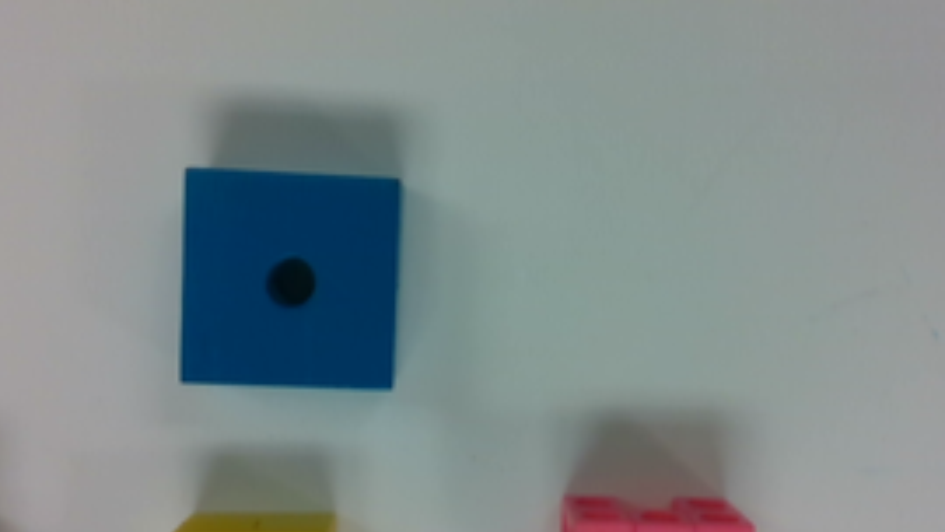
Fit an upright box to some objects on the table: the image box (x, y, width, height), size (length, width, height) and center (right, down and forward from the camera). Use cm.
1. blue cube block: [182, 168, 220, 220], [6.9, 6.9, 2.8], [-5.9, 0.4, 36.7] cm

